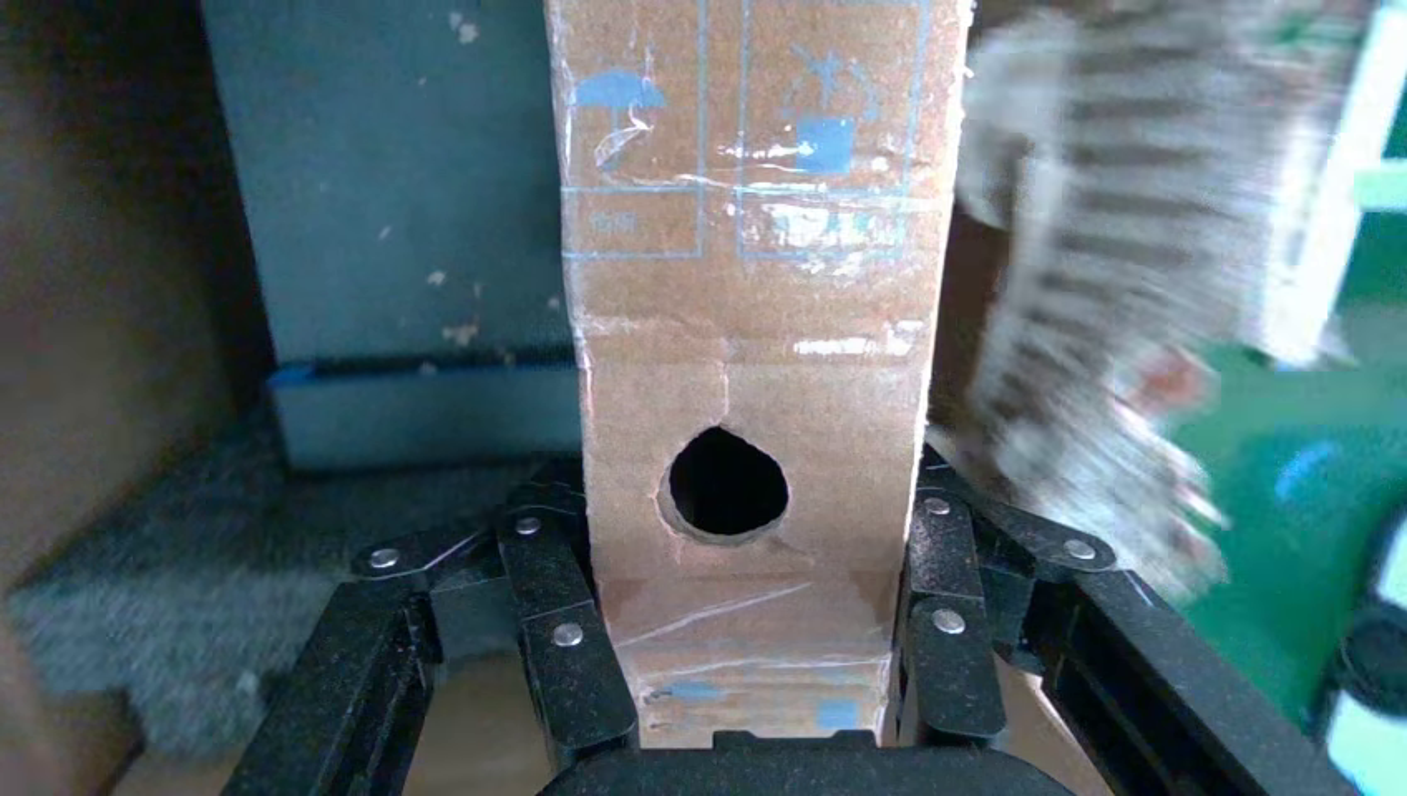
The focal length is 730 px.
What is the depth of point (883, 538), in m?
0.111
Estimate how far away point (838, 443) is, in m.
0.105
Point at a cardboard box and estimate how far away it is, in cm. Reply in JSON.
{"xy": [759, 116], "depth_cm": 9.0}
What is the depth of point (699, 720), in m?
0.124
